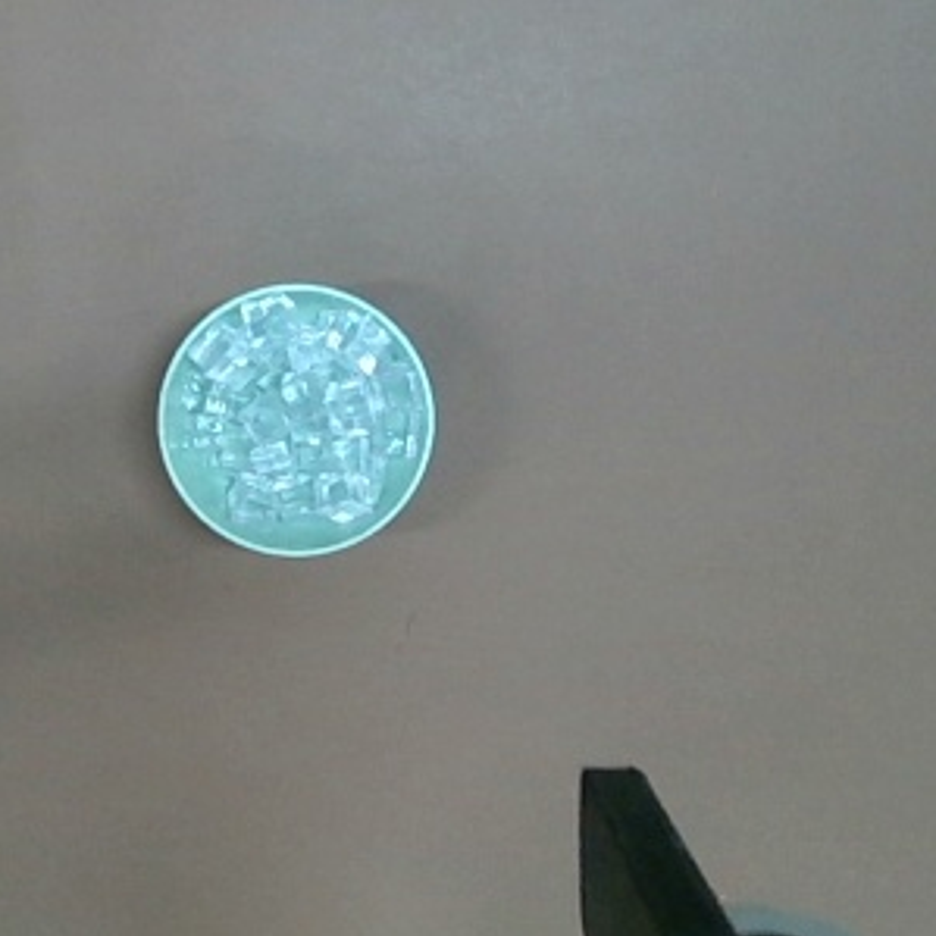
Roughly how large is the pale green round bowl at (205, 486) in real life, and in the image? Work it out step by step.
Physical size ≈ 13.4 cm
Edges: (158, 421), (433, 421)
Size in pixels = 433 - 158 = 275 px
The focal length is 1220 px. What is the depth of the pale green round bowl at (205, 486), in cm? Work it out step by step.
Depth = focal length * physical size / size in pixels = 1220 * 13.4 / 275 = 59.4 cm
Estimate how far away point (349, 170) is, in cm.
62.5
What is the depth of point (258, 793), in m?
0.67
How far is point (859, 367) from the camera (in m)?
0.64
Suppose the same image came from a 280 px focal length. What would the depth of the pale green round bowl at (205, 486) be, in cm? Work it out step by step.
Depth = focal length * physical size / size in pixels = 280 * 13.4 / 275 = 13.6 cm
